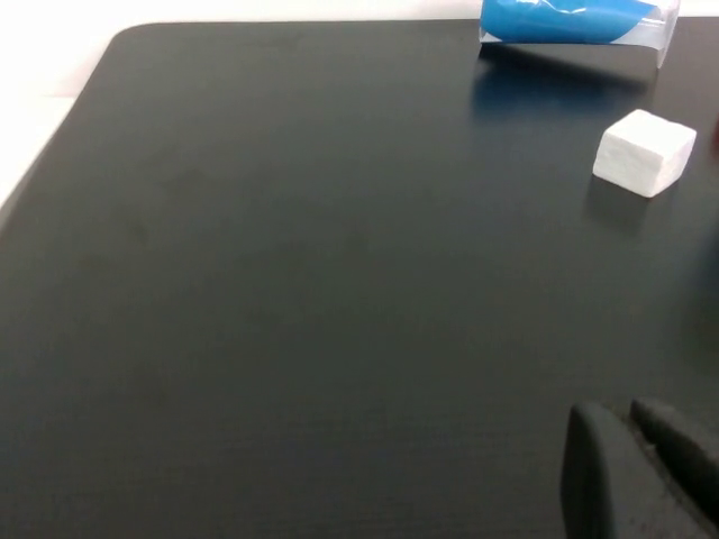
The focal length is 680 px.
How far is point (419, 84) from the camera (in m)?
0.481
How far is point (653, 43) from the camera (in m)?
0.497
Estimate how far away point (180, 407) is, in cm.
25.1
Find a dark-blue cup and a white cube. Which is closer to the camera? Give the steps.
Dark-blue cup: pixel (567, 18), depth ≈ 49.5 cm
White cube: pixel (643, 152), depth ≈ 35.8 cm
Compare the depths: 35.8 < 49.5
Closer: white cube
